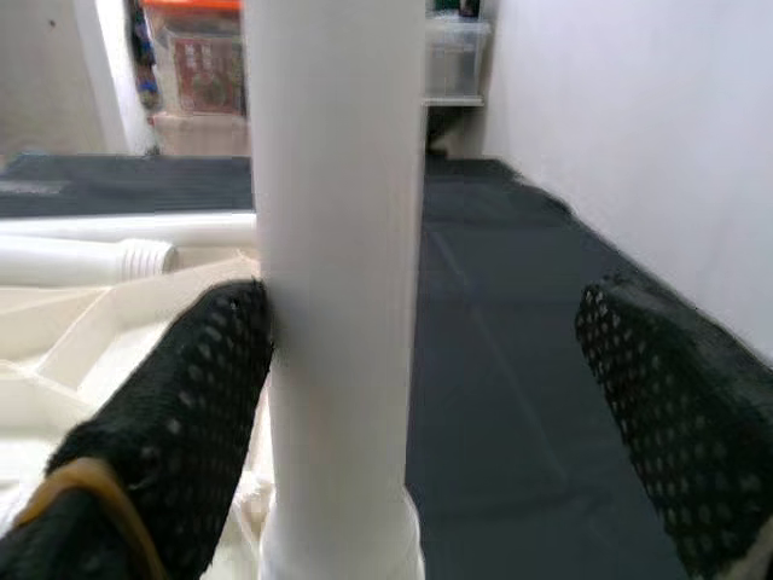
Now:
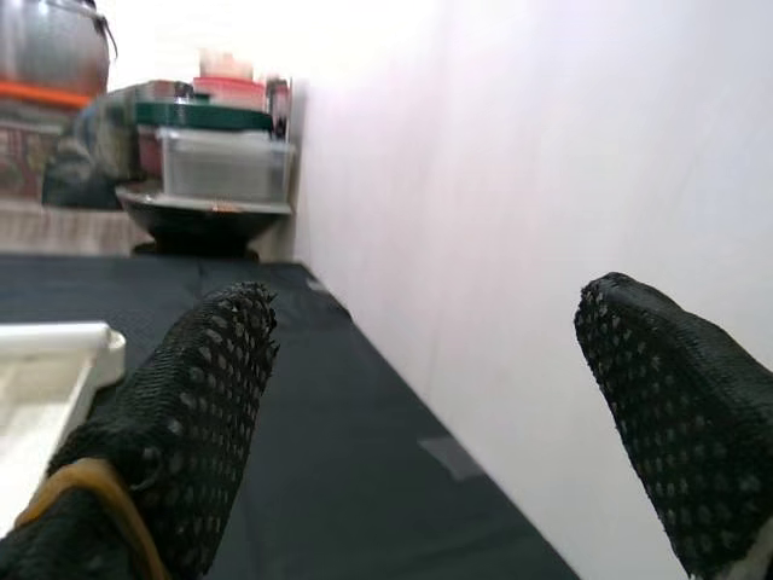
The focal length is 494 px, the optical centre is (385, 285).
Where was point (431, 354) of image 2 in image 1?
[704, 250]
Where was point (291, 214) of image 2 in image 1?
[482, 105]
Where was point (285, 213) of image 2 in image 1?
[474, 104]
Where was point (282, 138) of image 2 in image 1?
[473, 17]
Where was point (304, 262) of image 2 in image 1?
[501, 157]
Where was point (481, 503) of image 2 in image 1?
out of view
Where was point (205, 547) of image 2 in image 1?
on the gripper
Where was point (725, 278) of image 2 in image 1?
out of view
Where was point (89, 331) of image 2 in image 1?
hidden
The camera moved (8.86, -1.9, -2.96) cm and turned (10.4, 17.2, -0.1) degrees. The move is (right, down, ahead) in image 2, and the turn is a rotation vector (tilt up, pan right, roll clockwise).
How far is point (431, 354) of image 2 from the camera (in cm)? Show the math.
Same point in image 1: (704, 250)
Lens distortion: small
Corrected for the turn = (704, 250) rotated by (-10.4, -17.2, 0.1) degrees = (524, 340)
Disparity in x = 524 − 431 = 93 px
Pixels from centre = 524 − 385 = 139 px
Depth = (focal length × move right − pixels from centre × move ahead) / disparity = (494 × 8.86 − 139 × (-2.96)) / 93 = (4376.84 − (-411.44)) / 93 = 4788.28 / 93 = 51.5 cm
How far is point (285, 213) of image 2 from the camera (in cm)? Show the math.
Same point in image 1: (474, 104)
Lens distortion: small
Corrected for the turn = (474, 104) rotated by (-10.4, -17.2, 0.1) degrees = (324, 202)
Disparity in x = 324 − 285 = 39 px
Pixels from centre = 324 − 385 = -61 px
Depth = (focal length × move right − pixels from centre × move ahead) / disparity = (494 × 8.86 − (-61) × (-2.96)) / 39 = (4376.84 − 180.56) / 39 = 4196.28 / 39 = 107.6 cm
